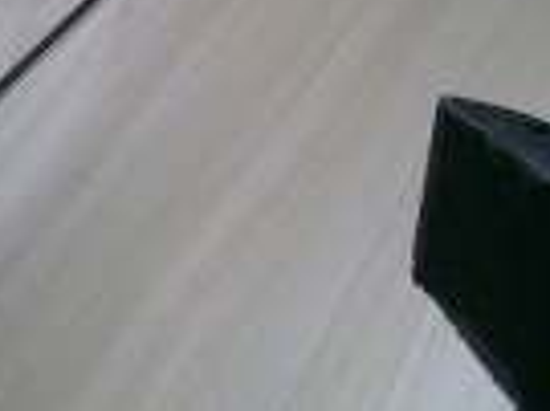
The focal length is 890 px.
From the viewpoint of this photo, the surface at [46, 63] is 28.2cm away.
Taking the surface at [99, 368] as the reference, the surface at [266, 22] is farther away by 6.6cm.
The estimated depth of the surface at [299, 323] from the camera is 27.4cm.
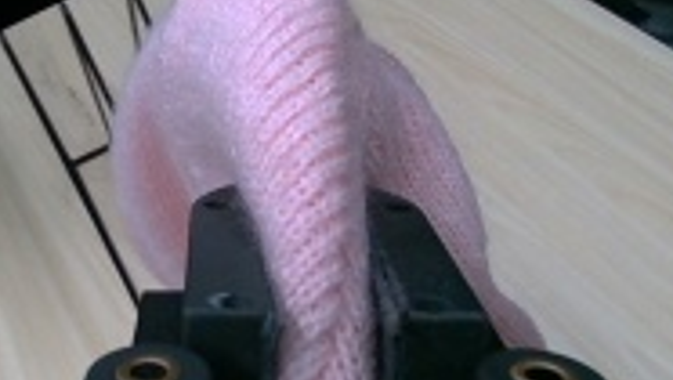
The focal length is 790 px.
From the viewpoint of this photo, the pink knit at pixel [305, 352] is 8.3cm away.
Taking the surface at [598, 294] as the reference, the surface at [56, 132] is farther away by 11.0cm.
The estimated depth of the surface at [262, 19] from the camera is 9.5cm.
